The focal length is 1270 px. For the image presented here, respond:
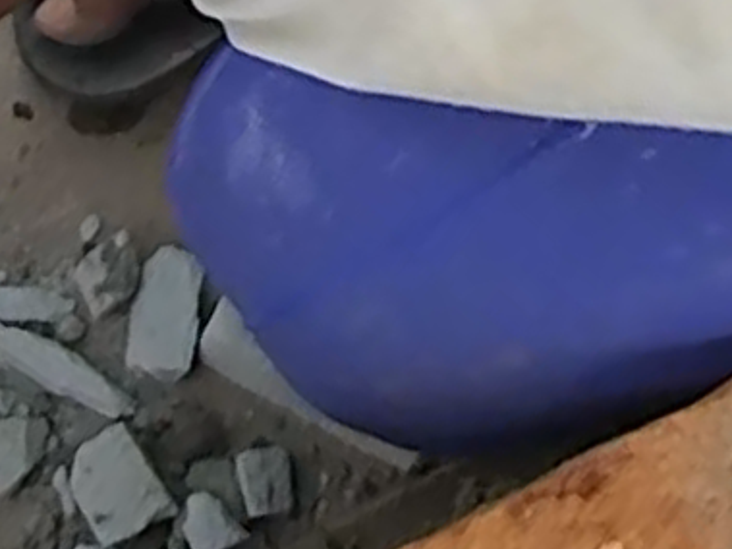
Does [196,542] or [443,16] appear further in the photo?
[196,542]

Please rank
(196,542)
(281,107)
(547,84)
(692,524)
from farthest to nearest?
(196,542), (281,107), (692,524), (547,84)

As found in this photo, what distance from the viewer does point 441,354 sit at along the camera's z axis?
0.281 m

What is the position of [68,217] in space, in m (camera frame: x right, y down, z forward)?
(-0.126, -0.024, 0.531)

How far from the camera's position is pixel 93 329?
51.4cm

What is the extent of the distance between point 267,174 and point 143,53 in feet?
0.897

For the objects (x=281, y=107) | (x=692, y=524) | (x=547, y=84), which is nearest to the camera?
(x=547, y=84)

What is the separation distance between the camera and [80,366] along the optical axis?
49.6cm

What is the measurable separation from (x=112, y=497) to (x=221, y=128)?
225mm

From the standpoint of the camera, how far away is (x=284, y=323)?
28.9 cm

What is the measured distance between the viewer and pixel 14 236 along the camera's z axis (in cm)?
52.8

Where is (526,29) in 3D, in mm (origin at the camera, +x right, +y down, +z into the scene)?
(27, -41, 218)

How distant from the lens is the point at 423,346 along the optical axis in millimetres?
281

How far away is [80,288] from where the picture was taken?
1.698 feet

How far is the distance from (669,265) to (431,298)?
49mm

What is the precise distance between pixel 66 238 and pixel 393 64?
315mm

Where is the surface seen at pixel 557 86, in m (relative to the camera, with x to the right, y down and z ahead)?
(0.032, -0.032, 0.218)

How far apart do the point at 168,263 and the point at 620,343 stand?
27.4 centimetres

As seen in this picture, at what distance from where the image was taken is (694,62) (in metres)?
0.197

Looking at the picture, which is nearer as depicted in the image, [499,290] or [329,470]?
[499,290]

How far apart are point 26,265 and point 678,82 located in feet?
1.232

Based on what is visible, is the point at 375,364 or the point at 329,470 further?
the point at 329,470

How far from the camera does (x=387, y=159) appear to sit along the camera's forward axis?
26.6 cm
